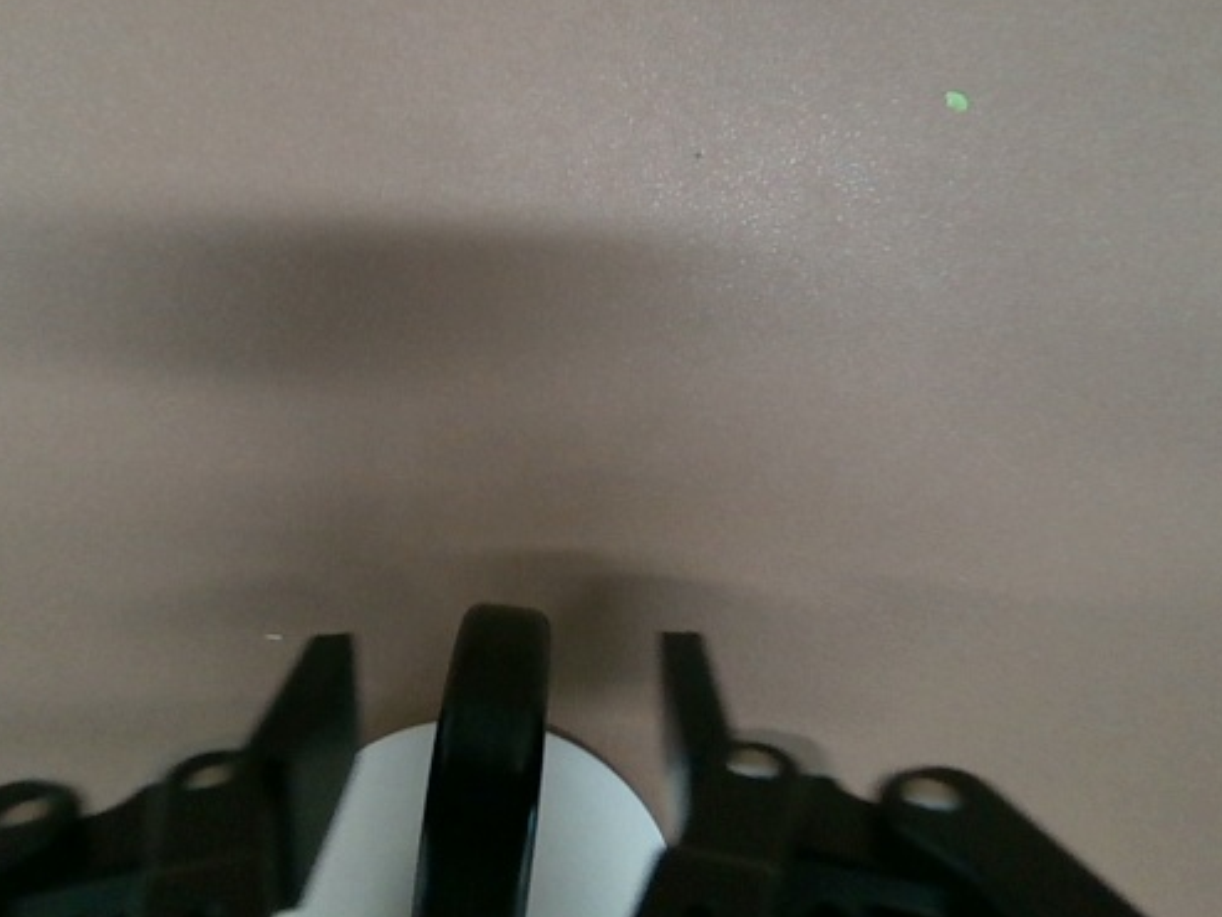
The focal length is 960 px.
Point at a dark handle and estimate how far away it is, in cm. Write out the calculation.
Location: (492, 749)
Opposite edges: (432, 760), (540, 771)
Size in pixels = √((540 - 432)² + (771 - 760)²) = 109 px
Actual size ≈ 1.7 cm
Depth = focal length × actual size / size in pixels = 960 × 1.7 / 109 = 15.0 cm
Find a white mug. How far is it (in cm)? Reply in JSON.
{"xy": [588, 833], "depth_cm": 20.3}
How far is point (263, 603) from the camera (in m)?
0.201
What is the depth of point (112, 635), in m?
0.202
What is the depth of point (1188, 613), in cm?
20.2
